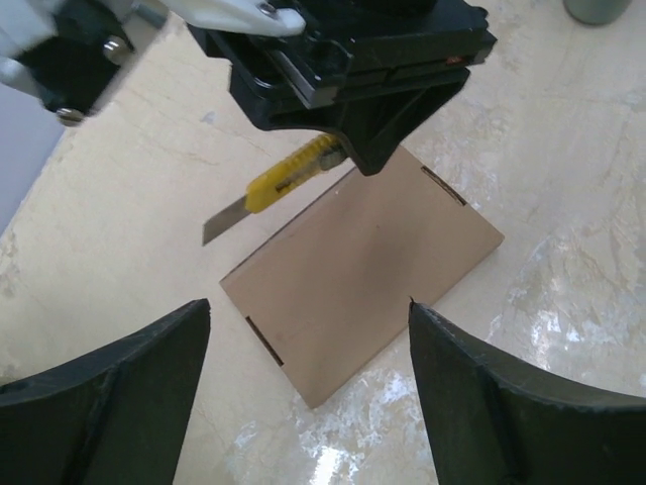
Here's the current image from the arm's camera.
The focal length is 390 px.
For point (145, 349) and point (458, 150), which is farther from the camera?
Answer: Seen from the camera, of point (145, 349) and point (458, 150) the further one is point (458, 150).
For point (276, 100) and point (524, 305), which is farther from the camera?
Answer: Seen from the camera, of point (276, 100) and point (524, 305) the further one is point (524, 305).
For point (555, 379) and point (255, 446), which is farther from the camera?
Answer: Seen from the camera, of point (555, 379) and point (255, 446) the further one is point (255, 446).
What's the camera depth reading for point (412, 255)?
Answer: Looking through the camera, point (412, 255) is about 12.5 inches away.
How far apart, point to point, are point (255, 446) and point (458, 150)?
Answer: The direct distance between point (255, 446) and point (458, 150) works out to 12.6 inches.
